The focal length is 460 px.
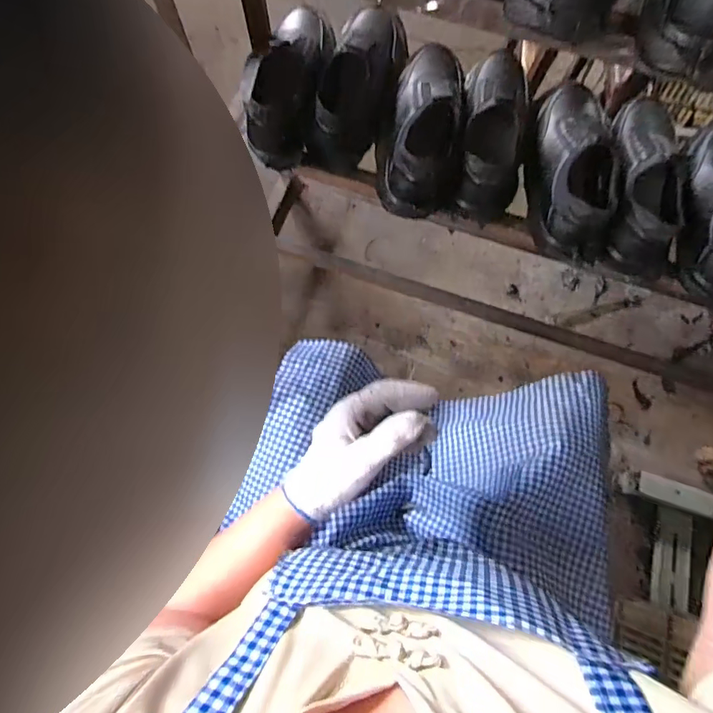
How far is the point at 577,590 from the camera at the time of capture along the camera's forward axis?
541mm

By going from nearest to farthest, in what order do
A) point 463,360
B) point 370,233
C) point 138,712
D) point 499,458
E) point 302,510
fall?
point 138,712 < point 302,510 < point 499,458 < point 463,360 < point 370,233

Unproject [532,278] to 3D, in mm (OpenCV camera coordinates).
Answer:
(481, -213, 1247)

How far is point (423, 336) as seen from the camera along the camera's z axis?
1.194m

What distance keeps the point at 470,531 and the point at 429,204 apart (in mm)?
442

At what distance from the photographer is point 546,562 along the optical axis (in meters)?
0.538

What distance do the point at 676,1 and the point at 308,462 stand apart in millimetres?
474

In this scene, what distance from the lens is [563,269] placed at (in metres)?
1.246

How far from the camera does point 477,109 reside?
0.645 meters

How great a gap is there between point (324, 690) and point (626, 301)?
1311 millimetres

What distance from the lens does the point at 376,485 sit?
2.004ft

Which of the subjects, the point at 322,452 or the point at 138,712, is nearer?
the point at 138,712

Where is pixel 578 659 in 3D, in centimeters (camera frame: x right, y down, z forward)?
(13.0, 17.8, 26.7)

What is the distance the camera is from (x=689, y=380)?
113.7cm

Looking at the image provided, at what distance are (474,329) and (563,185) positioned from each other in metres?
0.591

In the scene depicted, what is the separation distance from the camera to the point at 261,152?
676 mm

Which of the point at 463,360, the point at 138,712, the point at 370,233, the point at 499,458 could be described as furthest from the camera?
the point at 370,233

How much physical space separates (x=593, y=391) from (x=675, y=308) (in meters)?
0.810

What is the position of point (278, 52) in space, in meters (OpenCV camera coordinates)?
(-0.111, -0.433, 0.649)

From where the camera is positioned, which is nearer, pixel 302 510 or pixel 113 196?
pixel 302 510

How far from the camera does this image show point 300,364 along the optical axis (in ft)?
2.101

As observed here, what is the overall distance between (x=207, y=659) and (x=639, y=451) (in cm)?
112.6

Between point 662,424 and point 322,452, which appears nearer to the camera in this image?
point 322,452
